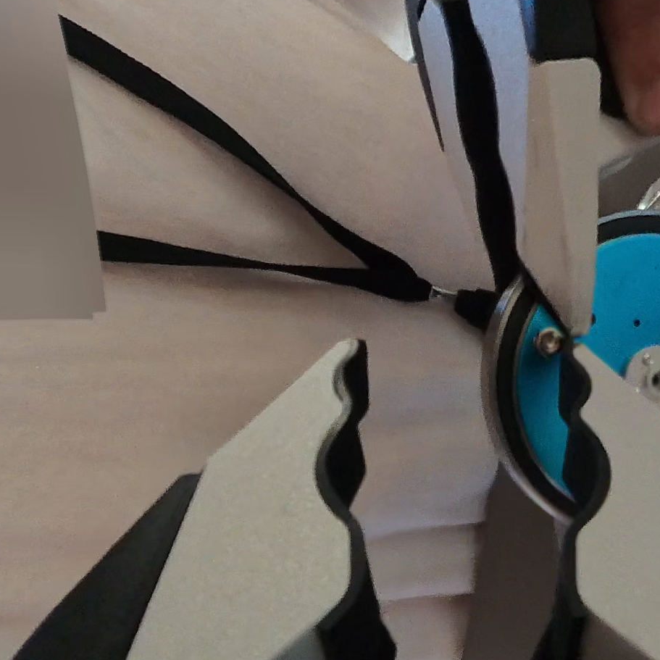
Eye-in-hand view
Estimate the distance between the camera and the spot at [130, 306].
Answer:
27.9 cm
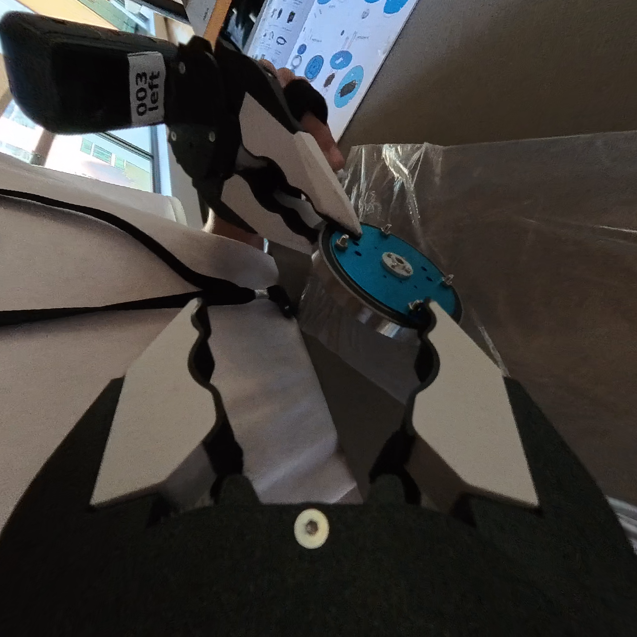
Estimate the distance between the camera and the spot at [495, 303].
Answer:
17.1 cm
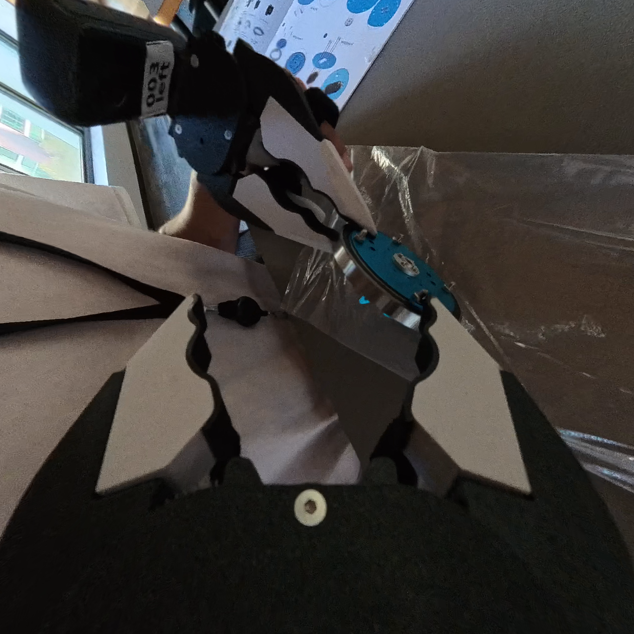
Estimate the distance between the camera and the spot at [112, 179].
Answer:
237.1 cm
